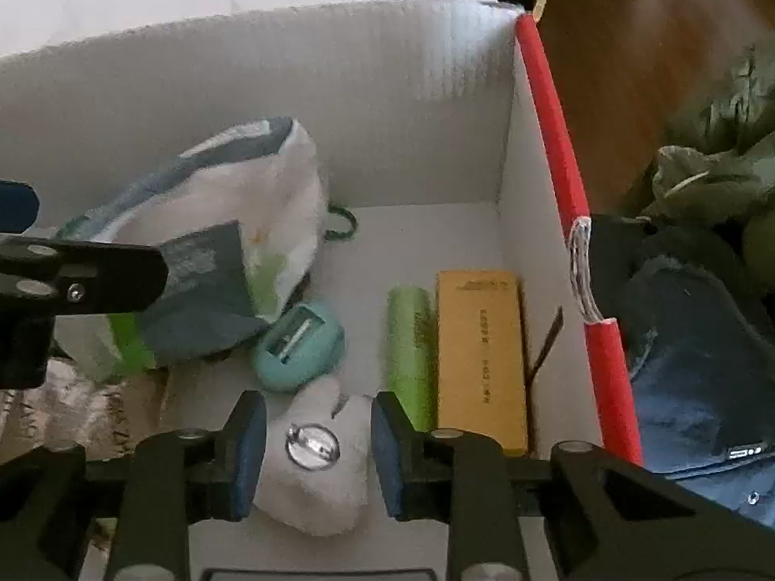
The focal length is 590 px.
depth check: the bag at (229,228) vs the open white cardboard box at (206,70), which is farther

the open white cardboard box

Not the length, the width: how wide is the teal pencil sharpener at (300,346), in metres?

0.037 metres

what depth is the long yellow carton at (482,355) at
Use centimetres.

19.6 centimetres

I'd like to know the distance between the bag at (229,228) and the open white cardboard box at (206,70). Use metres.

0.073 metres

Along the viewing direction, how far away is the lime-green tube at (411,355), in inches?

8.6 inches

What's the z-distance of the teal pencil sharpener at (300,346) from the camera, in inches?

8.7 inches

